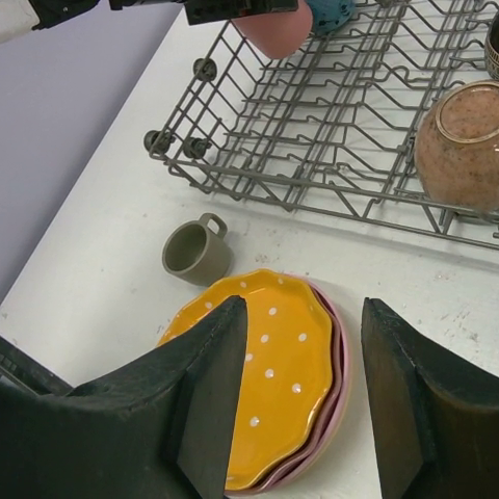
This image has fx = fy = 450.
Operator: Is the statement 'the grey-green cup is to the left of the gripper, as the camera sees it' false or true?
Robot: true
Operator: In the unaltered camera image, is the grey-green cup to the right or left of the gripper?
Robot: left
